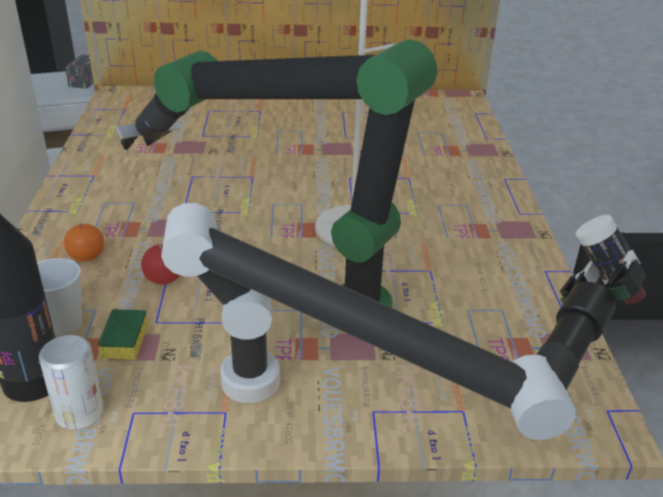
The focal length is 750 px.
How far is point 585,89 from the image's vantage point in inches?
147.47

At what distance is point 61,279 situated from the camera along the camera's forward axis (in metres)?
1.21

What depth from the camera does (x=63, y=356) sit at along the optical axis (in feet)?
3.23

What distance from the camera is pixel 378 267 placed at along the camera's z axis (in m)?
1.18

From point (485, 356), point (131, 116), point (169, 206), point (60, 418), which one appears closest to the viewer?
point (485, 356)

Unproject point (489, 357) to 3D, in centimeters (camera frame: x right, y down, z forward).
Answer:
(18.3, 12.7, 87.2)

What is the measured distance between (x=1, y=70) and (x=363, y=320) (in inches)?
53.46

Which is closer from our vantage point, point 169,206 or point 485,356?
point 485,356

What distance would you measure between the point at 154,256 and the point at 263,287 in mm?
417

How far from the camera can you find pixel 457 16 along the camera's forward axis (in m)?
1.95

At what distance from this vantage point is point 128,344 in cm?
113.9

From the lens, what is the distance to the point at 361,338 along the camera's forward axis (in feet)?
2.96

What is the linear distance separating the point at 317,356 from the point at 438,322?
0.22 metres

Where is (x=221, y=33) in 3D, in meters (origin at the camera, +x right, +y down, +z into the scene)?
(-0.286, -0.560, 1.953)

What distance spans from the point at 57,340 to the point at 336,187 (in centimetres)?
75.3

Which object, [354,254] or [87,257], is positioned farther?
[87,257]

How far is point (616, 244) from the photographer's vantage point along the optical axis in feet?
3.35
